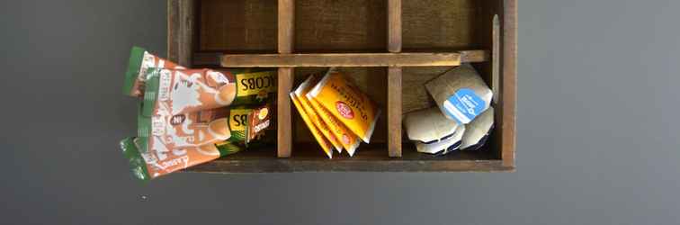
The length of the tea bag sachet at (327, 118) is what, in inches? Best guess, 3.3 inches.
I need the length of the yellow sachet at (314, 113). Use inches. close to 3.0 inches
